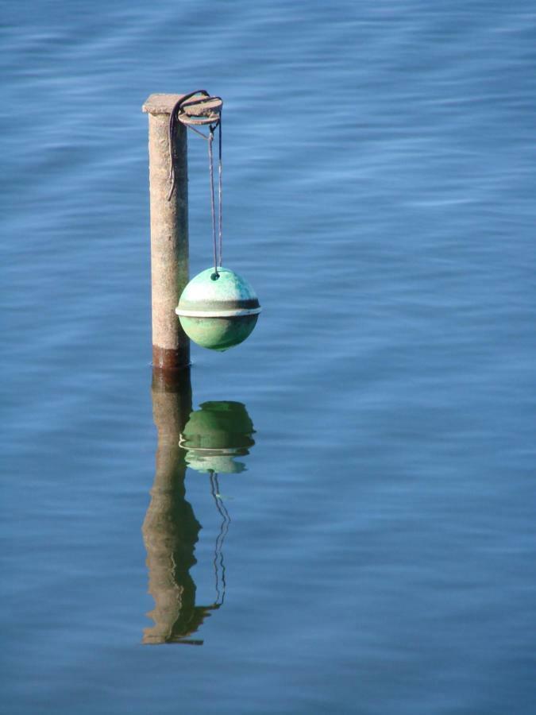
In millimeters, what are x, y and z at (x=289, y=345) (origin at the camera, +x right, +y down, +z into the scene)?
(154, -89, 17656)

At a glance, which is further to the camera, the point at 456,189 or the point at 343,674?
the point at 456,189

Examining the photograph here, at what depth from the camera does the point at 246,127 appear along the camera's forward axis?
90.0 ft

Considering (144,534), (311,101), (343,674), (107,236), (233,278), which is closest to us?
(343,674)

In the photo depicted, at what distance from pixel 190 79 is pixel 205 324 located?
14698 mm

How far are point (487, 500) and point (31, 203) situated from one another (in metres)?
10.5

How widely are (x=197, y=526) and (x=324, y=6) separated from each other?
24.9 m

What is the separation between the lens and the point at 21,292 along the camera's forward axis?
19.2 metres

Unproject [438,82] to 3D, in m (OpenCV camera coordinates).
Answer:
(2.10, -3.38, 30.14)

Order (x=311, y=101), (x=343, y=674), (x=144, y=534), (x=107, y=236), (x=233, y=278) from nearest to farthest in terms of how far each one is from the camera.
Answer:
1. (x=343, y=674)
2. (x=144, y=534)
3. (x=233, y=278)
4. (x=107, y=236)
5. (x=311, y=101)

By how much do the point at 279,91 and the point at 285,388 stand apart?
1402 cm

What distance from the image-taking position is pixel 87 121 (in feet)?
91.9

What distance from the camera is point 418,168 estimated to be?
969 inches

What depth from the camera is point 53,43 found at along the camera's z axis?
34.0 meters

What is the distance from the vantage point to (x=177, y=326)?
53.2 ft

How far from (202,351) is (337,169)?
23.4ft

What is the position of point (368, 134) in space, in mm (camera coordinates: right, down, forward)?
(1099, -2427, 26734)

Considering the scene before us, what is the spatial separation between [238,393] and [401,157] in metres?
9.40

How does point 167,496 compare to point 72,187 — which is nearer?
point 167,496

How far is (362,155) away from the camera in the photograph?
25422 mm

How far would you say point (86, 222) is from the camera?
2223cm

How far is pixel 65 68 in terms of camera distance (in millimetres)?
31937

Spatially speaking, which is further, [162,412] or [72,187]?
[72,187]
